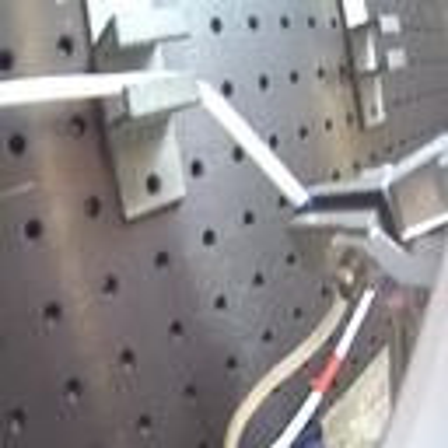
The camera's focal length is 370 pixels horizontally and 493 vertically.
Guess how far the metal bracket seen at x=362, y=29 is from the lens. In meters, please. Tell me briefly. Roughly 0.225 meters.
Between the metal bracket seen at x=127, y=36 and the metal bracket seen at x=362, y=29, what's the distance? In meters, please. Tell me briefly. Somewhere around 0.175 meters.
